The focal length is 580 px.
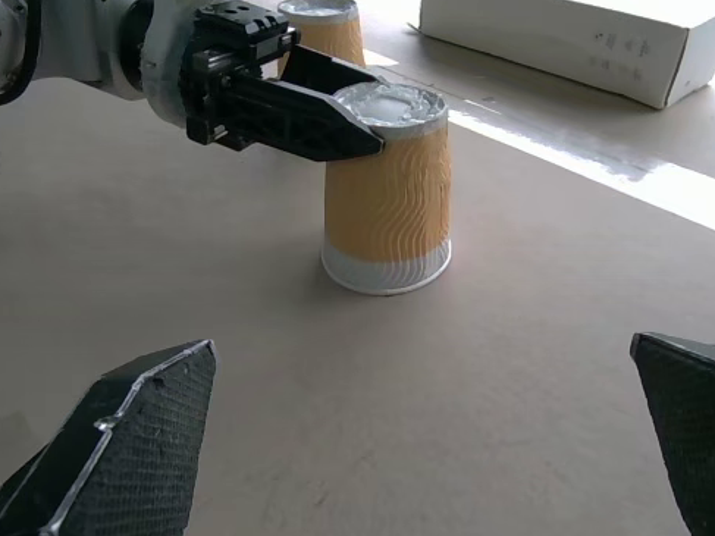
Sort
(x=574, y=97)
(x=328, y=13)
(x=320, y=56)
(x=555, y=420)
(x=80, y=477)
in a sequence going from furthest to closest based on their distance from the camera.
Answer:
(x=574, y=97), (x=328, y=13), (x=320, y=56), (x=555, y=420), (x=80, y=477)

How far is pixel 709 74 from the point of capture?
493 mm

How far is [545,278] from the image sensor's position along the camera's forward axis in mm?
300

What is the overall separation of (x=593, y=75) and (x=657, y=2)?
0.070 m

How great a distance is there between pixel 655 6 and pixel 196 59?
1.239ft

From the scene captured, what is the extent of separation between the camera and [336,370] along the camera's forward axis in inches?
10.04

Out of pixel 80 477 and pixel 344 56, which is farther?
pixel 344 56

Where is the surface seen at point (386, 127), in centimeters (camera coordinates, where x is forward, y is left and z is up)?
(25.6, -1.3, 6.2)

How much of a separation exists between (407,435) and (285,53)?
0.664ft

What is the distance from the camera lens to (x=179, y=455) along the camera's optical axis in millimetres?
84

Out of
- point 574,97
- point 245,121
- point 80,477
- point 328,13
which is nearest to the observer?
point 80,477

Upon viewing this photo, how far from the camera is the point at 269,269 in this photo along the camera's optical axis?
0.316 meters

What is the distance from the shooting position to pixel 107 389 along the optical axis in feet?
0.239

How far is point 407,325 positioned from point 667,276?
14.0 cm

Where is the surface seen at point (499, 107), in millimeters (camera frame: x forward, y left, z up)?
(473, -116, 130)

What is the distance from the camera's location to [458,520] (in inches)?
7.71

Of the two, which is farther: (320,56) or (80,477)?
(320,56)

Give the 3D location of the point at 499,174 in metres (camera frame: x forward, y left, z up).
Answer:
(0.390, -0.096, 0.063)

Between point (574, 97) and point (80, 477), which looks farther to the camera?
point (574, 97)

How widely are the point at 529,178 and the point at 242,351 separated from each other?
0.745 feet

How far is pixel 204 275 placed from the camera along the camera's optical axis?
313mm

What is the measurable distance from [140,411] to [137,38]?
0.261 meters

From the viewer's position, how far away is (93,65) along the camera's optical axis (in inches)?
11.63
